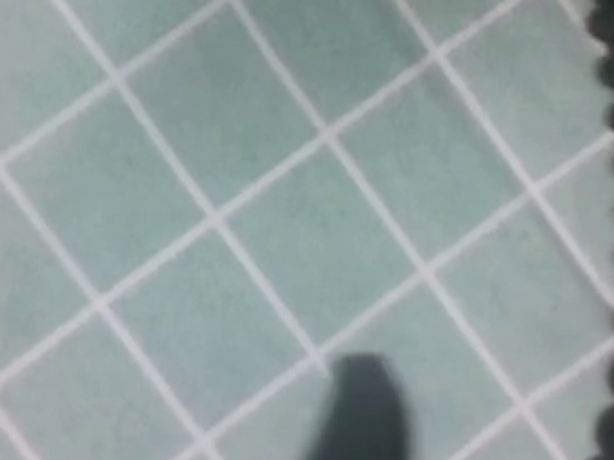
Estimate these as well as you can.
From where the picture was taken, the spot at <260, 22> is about 14.4 inches away.
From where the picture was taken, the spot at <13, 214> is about 14.1 inches away.
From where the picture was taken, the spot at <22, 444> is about 14.1 inches away.
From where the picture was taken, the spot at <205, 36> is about 14.3 inches away.
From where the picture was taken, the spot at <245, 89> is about 14.4 inches away.
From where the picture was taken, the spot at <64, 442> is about 14.2 inches away.
